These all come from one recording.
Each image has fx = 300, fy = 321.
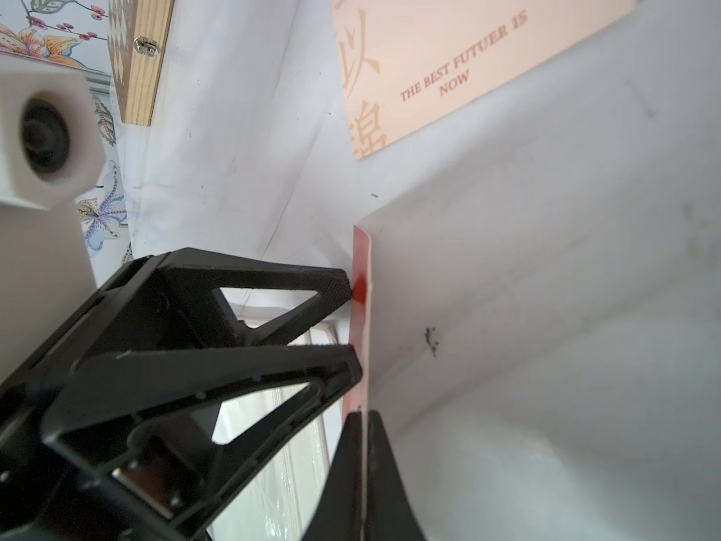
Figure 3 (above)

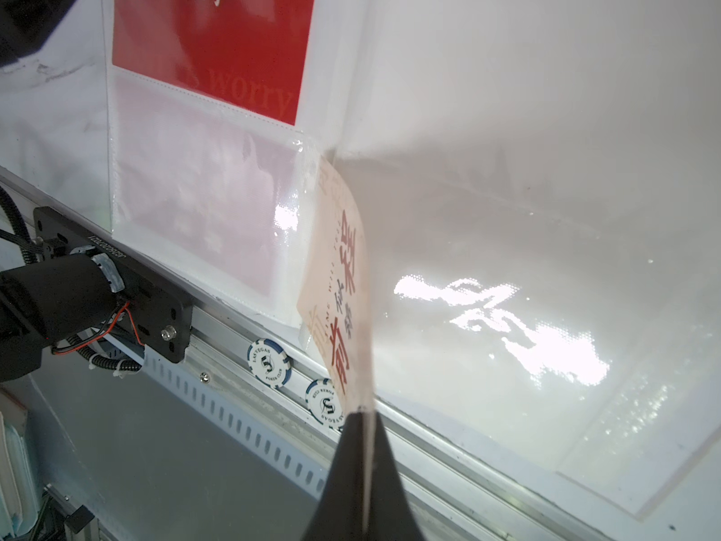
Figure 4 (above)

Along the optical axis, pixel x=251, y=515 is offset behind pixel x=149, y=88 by twelve centimetres.
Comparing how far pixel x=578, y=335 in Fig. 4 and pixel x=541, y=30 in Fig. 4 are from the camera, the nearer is pixel x=541, y=30 in Fig. 4.
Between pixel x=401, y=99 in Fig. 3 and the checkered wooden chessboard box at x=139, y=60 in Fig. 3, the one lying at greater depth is the checkered wooden chessboard box at x=139, y=60 in Fig. 3.
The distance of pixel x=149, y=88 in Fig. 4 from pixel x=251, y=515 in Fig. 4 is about thirty-six centimetres.
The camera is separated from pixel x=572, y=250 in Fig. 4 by fourteen centimetres.
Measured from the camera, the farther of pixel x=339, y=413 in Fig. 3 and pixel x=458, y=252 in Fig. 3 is pixel x=339, y=413 in Fig. 3.
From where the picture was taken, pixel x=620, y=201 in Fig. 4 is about thirteen centimetres away.
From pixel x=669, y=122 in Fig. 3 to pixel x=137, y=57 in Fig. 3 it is forty-three centimetres.
